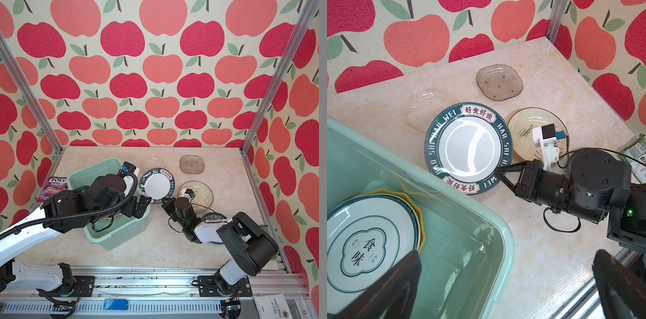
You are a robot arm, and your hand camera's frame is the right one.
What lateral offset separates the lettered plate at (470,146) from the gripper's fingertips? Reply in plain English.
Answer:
It's 78 mm to the left.
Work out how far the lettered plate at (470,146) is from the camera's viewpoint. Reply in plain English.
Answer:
384 mm, roughly.
